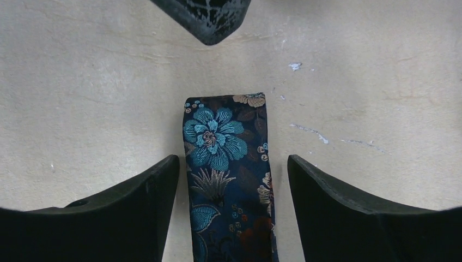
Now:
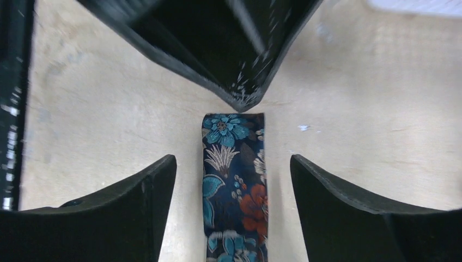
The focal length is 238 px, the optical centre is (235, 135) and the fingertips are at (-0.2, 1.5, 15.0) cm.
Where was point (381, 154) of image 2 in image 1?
[387, 91]
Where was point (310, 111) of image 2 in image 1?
[301, 44]
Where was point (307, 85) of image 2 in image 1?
[296, 10]
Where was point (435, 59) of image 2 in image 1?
out of view
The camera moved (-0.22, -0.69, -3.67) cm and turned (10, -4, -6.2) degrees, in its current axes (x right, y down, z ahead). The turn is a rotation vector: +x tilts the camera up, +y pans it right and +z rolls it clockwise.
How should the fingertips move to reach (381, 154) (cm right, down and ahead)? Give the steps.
Match in image 1: (387, 91)
Lens distortion: small
With the camera's turn undone = (387, 91) rotated by (-10, 4, 6.2) degrees = (411, 150)
Shift in x = 411 − 381 = 30 px
Pixels from centre = 411 − 235 = 176 px
Depth = (focal length × move right − pixels from centre × move ahead) / shift = (238 × (-0.22) − 176 × (-3.67)) / 30 = (-52.36 − (-645.92)) / 30 = 593.56 / 30 = 19.8 cm
Right of the camera ≈ 12.3 cm
Down from the camera ≈ 1.6 cm
Offset = (right, down, depth) − fingertips = (12.3, 1.6, 19.8) − (-0.2, 1.5, 15.0) = (12.5, 0.1, 4.8) cm
Would the fingertips close on that exact spot? no
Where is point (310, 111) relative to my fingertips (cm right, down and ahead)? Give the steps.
Match in image 1: (301, 44)
Lens distortion: small
With the camera's turn undone = (301, 44) rotated by (-10, 4, 6.2) degrees = (323, 96)
Shift in y = 96 − 111 = -15 px
Pixels from centre = 96 − 135 = -39 px
Depth = (focal length × move down − pixels from centre × move ahead) / shift = (238 × (-0.69) − (-39) × (-3.67)) / (-15) = (-164.22 − 143.13) / (-15) = -307.35 / (-15) = 20.5 cm
Right of the camera = (x − centre x) × depth / focal length = (310 − 235) × 20.5 / 238 = 6.5 cm
Down from the camera = (y − centre y) × depth / focal length = (111 − 135) × 20.5 / 238 = -2.1 cm
Offset = (right, down, depth) − fingertips = (6.5, -2.1, 20.5) − (-0.2, 1.5, 15.0) = (6.7, -3.6, 5.5) cm
Would the fingertips close on that exact spot? no
